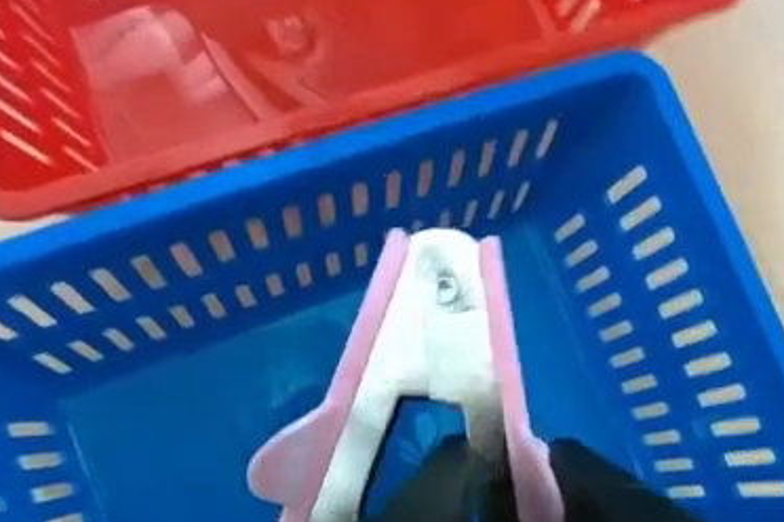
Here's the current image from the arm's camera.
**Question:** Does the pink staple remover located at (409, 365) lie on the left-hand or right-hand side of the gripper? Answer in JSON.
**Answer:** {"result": "left"}

